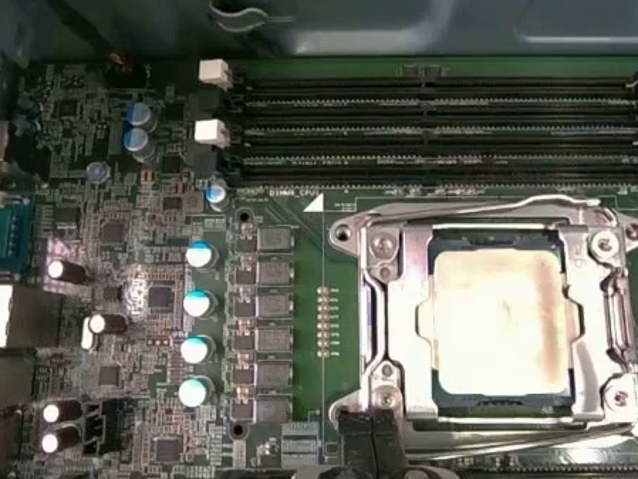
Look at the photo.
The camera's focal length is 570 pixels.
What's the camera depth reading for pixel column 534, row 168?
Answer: Roughly 18.2 cm.
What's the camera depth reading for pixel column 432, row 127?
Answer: Roughly 18.7 cm.
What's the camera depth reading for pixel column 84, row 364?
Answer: Roughly 17.8 cm.
